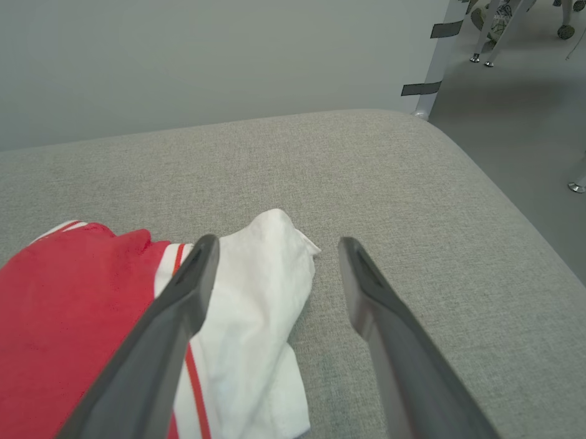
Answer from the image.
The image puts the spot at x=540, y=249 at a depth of 9.5 in.
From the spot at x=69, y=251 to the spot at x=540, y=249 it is 13.1 in.
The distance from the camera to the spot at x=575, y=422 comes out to 6.3 in.
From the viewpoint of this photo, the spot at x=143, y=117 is 19.8 in away.
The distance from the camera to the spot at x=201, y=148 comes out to 11.9 in.
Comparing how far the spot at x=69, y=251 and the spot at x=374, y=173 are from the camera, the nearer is the spot at x=69, y=251.
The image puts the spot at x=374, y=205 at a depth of 9.8 in.
